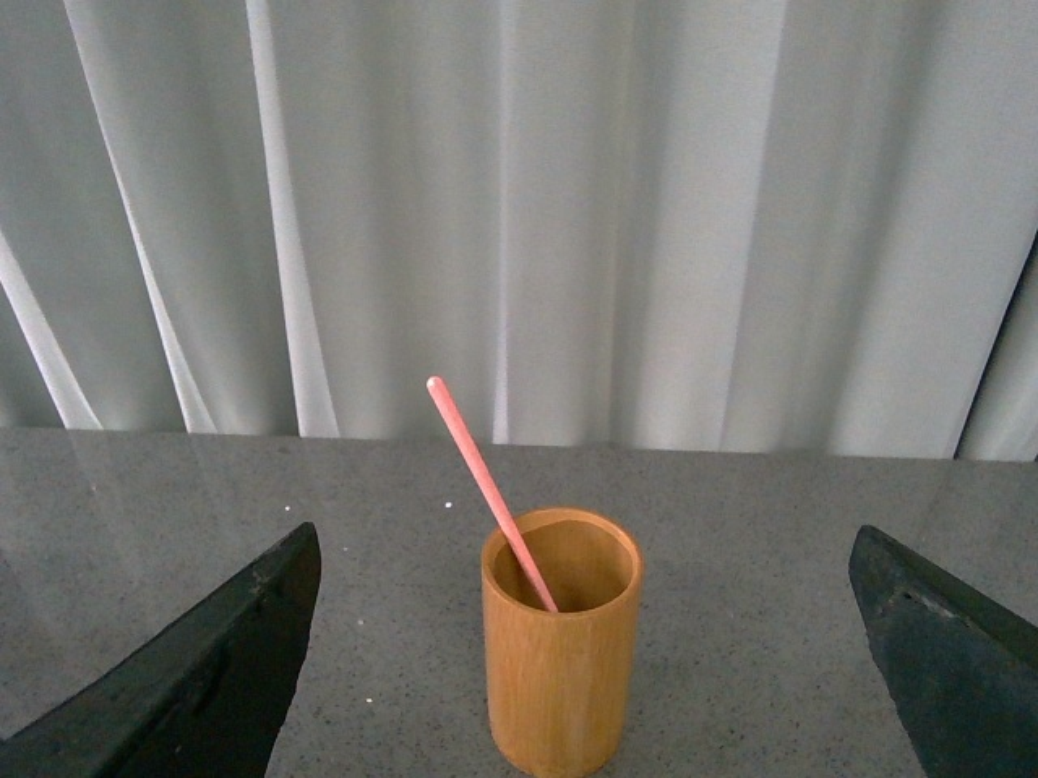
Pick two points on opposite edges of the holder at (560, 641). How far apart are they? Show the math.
True size ≈ 7.4 cm
Edge pixels: (485, 642), (633, 642)
Apparent size = 633 − 485 = 148 px
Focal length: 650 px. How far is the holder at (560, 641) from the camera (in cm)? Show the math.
Distance from the camera = focal length × true size ÷ apparent size = 650 × 7.4 ÷ 148 = 32.5 cm
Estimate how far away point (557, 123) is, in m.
0.492
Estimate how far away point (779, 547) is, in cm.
51.9
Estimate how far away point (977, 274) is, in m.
0.545
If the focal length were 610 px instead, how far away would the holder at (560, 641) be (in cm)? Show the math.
Distance from the camera = focal length × true size ÷ apparent size = 610 × 7.4 ÷ 148 = 30.5 cm
